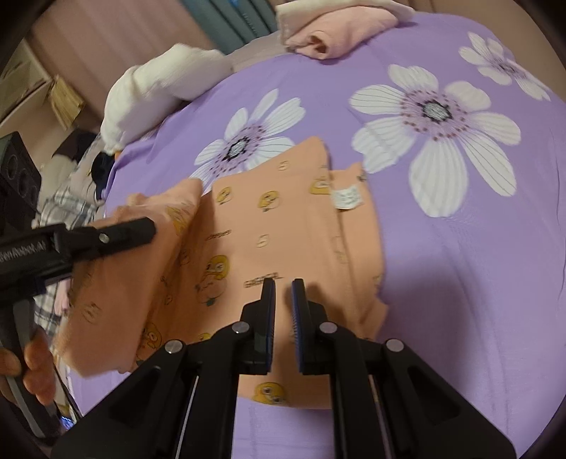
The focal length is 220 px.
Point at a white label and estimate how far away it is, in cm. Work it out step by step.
Position in the image: (348, 198)
Edges: (333, 202), (360, 194)
Apparent size = √((360 − 333)² + (202 − 194)²) = 28 px
True size ≈ 2.2 cm
Depth = focal length × true size ÷ apparent size = 220 × 2.2 ÷ 28 = 17.3 cm
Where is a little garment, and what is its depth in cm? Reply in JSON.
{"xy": [272, 220], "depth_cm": 19.6}
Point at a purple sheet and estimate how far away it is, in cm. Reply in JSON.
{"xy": [460, 144], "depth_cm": 14.7}
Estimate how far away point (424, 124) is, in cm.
17.6
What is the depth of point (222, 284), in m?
0.181
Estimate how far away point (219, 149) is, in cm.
35.6
